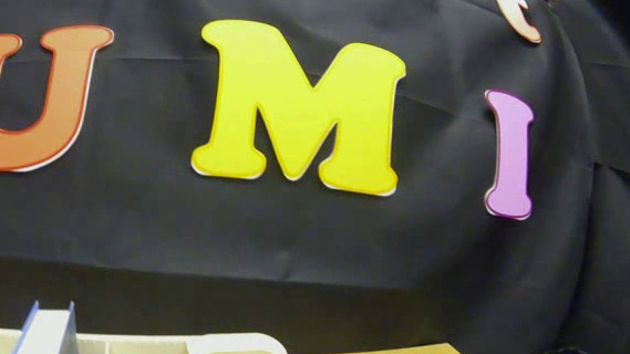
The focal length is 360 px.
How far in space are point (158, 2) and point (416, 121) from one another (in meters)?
0.476

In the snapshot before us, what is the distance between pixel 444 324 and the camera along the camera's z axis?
69.2 cm

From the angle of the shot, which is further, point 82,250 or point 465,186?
point 465,186

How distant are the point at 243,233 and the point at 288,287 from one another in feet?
0.415

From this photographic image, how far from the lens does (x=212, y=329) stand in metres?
0.505

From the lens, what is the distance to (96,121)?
441 mm

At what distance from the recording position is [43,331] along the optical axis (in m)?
0.168

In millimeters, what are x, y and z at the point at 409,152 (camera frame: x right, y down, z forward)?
(170, -56, 618)

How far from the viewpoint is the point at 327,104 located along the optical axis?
0.566 meters

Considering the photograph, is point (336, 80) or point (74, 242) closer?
point (74, 242)

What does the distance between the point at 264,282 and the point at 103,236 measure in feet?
0.865

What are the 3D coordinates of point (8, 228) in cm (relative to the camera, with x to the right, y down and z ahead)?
(-44.9, 6.4, 37.7)

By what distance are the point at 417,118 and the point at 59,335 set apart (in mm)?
632

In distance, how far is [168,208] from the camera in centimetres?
47.9

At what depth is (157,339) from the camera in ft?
0.905

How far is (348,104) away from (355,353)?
0.515 m

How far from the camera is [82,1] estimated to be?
0.435 meters

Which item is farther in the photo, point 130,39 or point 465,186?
point 465,186

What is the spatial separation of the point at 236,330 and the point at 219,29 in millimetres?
557

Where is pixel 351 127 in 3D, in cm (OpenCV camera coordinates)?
(6.4, -9.2, 58.0)

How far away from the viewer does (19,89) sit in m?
0.393
